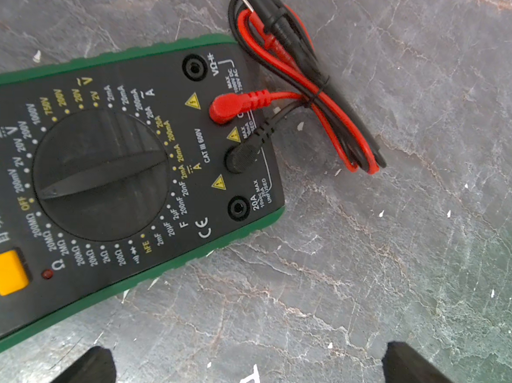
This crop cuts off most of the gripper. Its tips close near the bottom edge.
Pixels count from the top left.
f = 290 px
Prompt: Quick one: lateral offset from the jaws to the green multimeter seen at (86, 177)?
[A] 57 mm to the left
[B] 57 mm to the right
Response: [A]

Prompt: How far is the green multimeter seen at (86, 177) beyond where the jaws currently end, along the gripper axis?
[A] 66 mm
[B] 31 mm
Response: [B]

Prompt: Vertical misalignment, gripper frame, to the green multimeter seen at (86, 177): how much and which way?
[A] 49 mm up
[B] 49 mm down
Response: [A]

